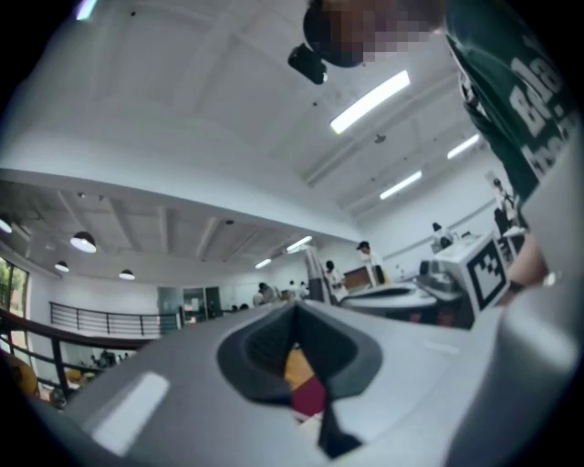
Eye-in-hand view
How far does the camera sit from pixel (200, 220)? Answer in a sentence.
I'd say 11.8 ft.
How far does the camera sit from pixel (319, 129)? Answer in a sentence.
I'd say 7.2 ft.
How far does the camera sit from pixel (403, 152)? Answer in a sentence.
I'd say 9.3 ft.
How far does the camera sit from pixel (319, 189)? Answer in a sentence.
I'd say 11.7 ft.
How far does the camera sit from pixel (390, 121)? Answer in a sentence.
I'd say 6.7 ft.
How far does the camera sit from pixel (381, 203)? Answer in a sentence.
I'd say 13.5 ft.
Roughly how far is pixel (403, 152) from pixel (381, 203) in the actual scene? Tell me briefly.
Roughly 5.8 ft in a straight line.
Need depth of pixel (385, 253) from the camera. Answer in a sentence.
That's 12.7 ft.
